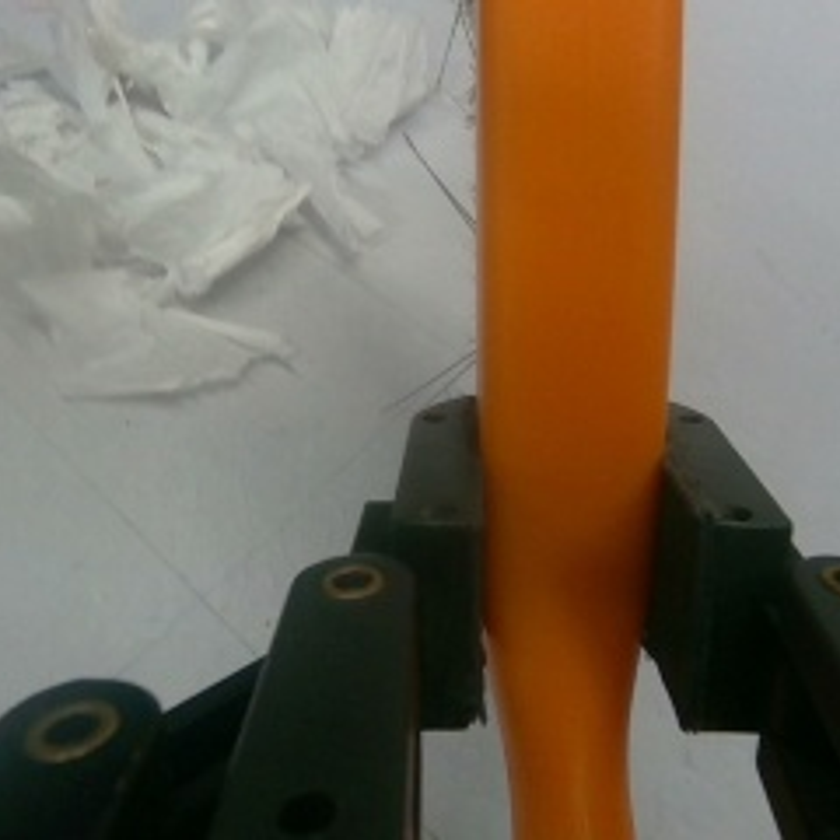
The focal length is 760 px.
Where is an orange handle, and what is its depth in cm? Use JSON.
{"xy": [579, 57], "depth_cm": 7.8}
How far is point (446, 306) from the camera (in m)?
0.22
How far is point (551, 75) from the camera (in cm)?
7.9
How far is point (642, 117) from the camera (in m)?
0.08
